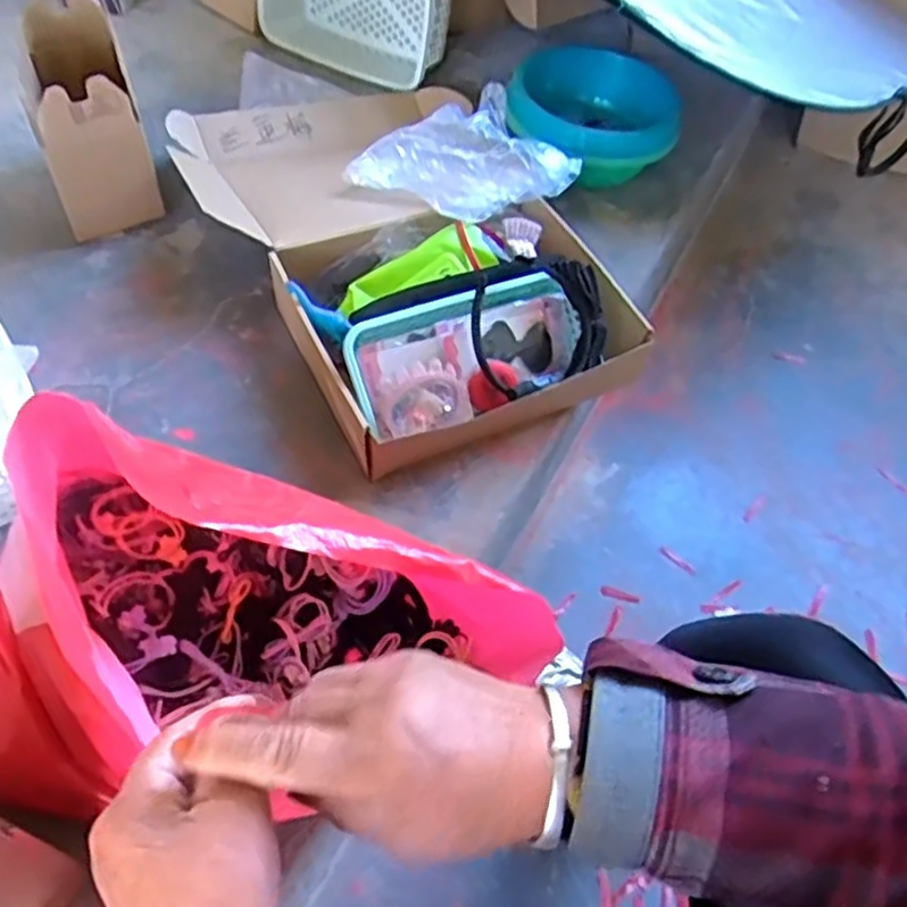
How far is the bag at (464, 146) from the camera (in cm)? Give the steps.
Opposite edges: (345, 179), (581, 161)
Actual span: about 28.1 cm
Apparent span = sqrt((581 - 345)^2 + (179 - 161)^2) = 237 px
Focal length: about 780 px
Depth = focal length * actual span / apparent span = 780 * 28.1 / 237 = 92.5 cm
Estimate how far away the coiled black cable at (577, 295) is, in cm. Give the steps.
Opposite edges: (517, 259), (517, 398)
Actual span: about 14.1 cm
Apparent span = 398 - 259 = 139 px
Depth = focal length * actual span / apparent span = 780 * 14.1 / 139 = 79.1 cm
